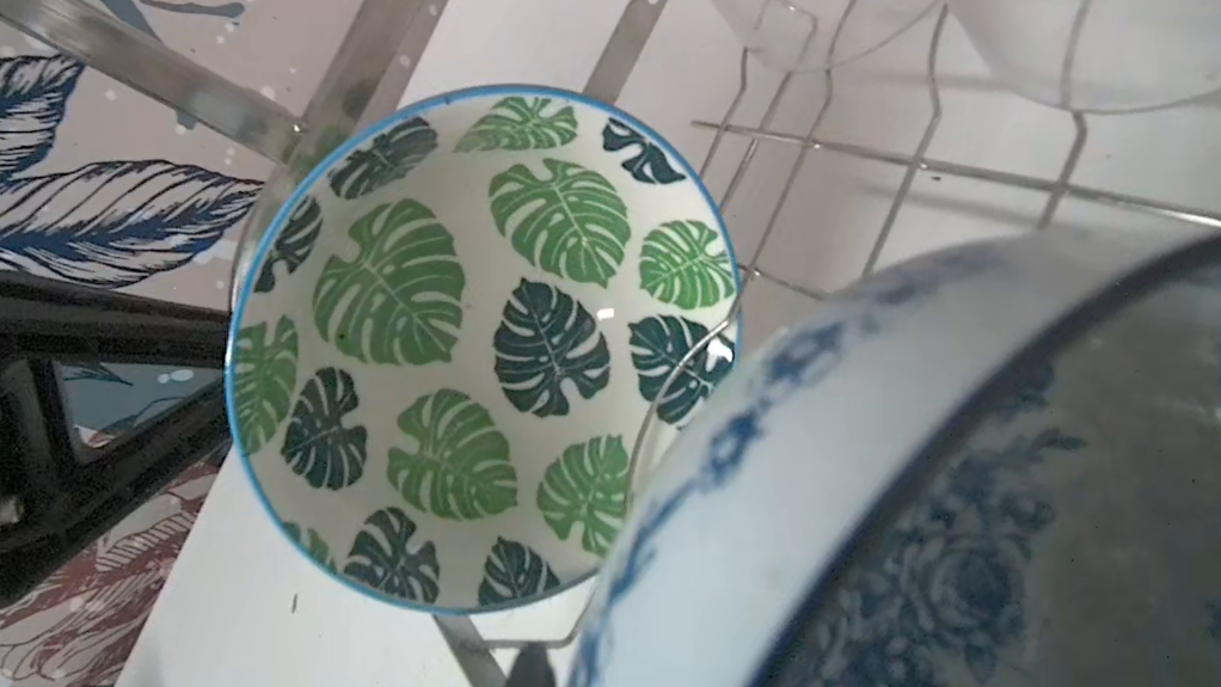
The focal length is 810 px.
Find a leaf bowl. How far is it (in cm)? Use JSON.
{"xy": [490, 282], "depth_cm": 22.2}
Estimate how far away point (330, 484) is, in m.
0.189
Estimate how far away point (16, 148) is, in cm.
57.7
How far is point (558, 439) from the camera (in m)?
0.225
